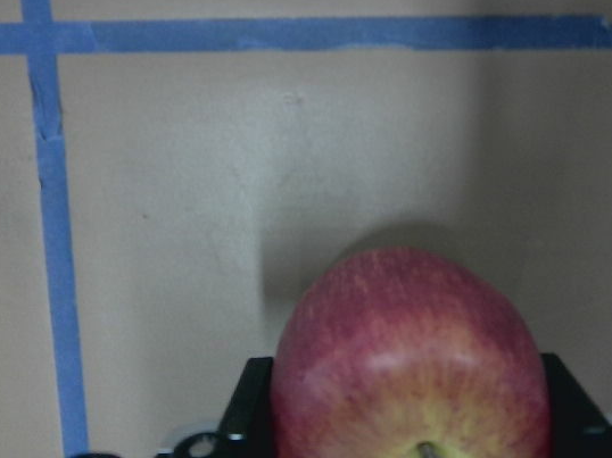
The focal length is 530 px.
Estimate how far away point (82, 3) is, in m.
0.164
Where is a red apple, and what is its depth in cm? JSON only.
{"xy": [405, 358], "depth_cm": 11.7}
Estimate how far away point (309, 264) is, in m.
0.174
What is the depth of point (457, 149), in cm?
16.5
